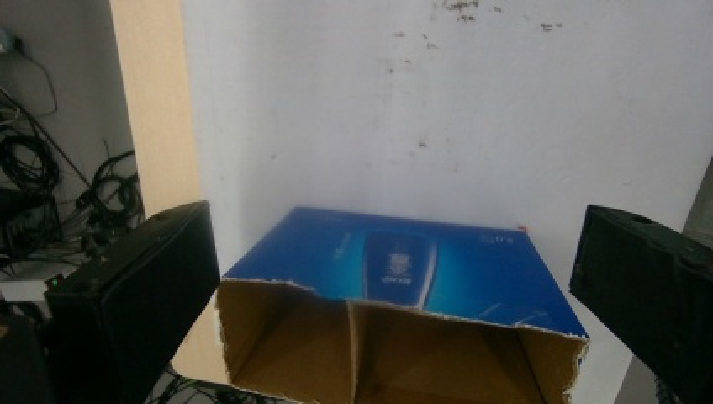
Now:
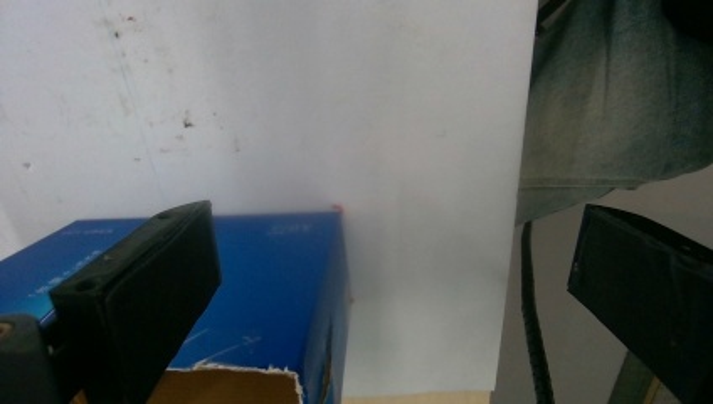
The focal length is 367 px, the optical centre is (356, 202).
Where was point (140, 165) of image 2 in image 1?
[369, 171]
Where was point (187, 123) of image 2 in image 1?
[422, 144]
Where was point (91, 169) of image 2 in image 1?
[327, 167]
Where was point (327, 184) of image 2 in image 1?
[520, 208]
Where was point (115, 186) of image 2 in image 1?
[341, 183]
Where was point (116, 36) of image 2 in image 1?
[390, 72]
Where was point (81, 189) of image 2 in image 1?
[311, 182]
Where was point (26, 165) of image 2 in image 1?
[273, 157]
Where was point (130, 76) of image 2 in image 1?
[389, 102]
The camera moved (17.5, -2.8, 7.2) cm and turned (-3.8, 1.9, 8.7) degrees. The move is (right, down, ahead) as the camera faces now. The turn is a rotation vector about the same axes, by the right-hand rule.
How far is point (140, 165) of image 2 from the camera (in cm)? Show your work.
Match in image 1: (369, 171)
Lens distortion: small
Without the rotation = (369, 171) rotated by (3.8, -1.9, -8.7) degrees = (350, 146)
Disparity in x = 350 − 140 = 210 px
Pixels from centre = 350 − 356 = -6 px
Depth = (focal length × move right − pixels from centre × move ahead) ÷ disparity = (367 × 17.5 − (-6) × 7.2) ÷ 210 = (6422.5 − (-43.2)) ÷ 210 = 6465.7 ÷ 210 = 30.8 cm
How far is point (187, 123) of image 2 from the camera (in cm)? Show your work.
Match in image 1: (422, 144)
Lens distortion: small
Without the rotation = (422, 144) rotated by (3.8, -1.9, -8.7) degrees = (399, 111)
Disparity in x = 399 − 187 = 212 px
Pixels from centre = 399 − 356 = 43 px
Depth = (focal length × move right − pixels from centre × move ahead) ÷ disparity = (367 × 17.5 − 43 × 7.2) ÷ 212 = (6422.5 − 309.6) ÷ 212 = 6112.9 ÷ 212 = 28.8 cm
